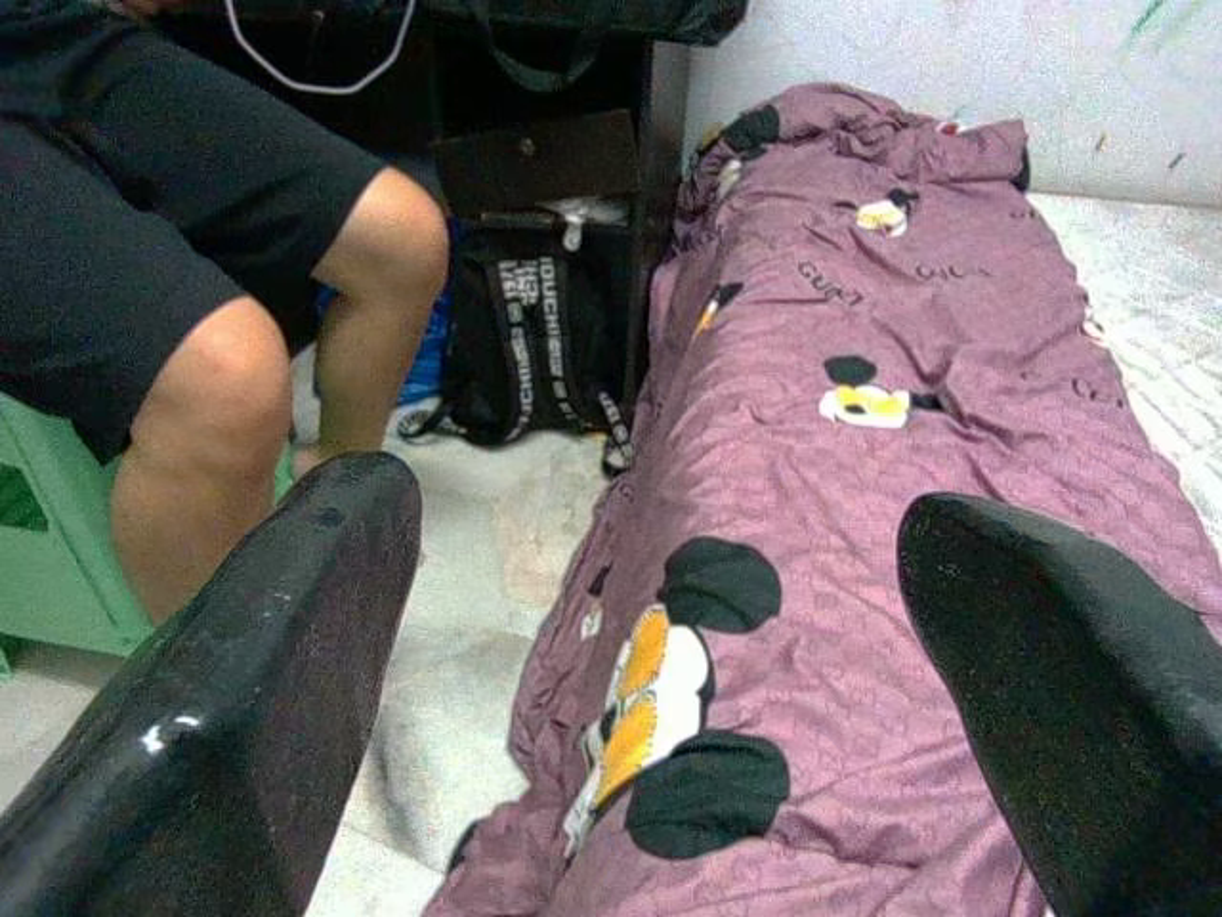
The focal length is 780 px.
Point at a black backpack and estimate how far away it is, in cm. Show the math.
Position in the image: (527, 363)
Edges: (516, 438), (548, 234)
Size in pixels = √((548 − 516)² + (438 − 234)²) = 206 px
True size ≈ 34.9 cm
Distance from the camera = focal length × true size ÷ size in pixels = 780 × 34.9 ÷ 206 = 132.1 cm
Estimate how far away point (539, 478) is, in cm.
130.8
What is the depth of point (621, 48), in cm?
100.9
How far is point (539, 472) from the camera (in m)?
1.32
